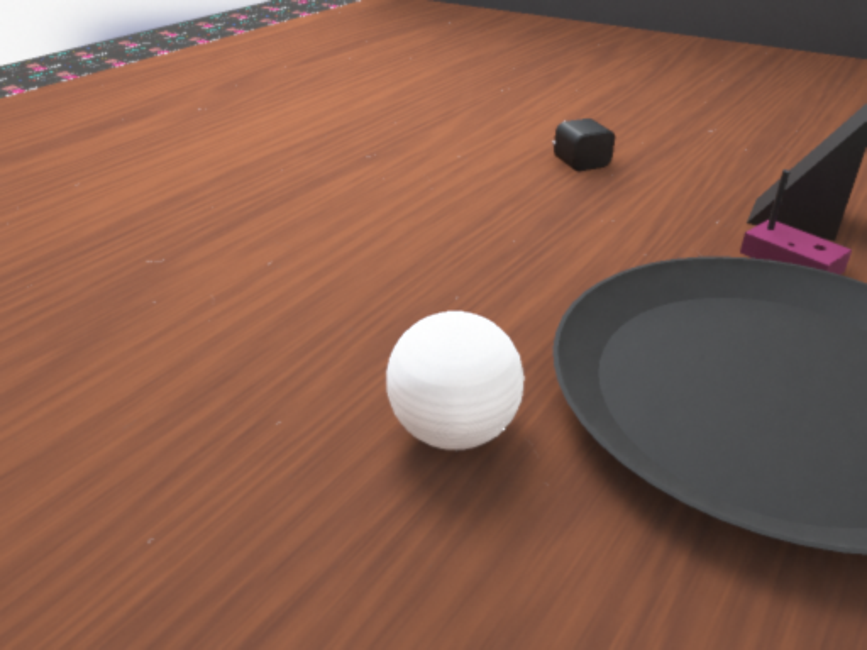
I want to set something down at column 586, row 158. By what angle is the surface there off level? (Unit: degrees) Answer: 90
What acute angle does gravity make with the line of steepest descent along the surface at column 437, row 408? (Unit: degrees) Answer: 15
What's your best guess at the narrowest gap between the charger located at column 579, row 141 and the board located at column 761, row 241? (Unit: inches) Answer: 7
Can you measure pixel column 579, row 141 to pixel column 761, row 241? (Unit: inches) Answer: 8
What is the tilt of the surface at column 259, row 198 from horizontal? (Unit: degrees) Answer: 0
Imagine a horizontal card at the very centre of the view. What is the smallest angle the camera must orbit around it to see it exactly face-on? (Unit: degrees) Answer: 55
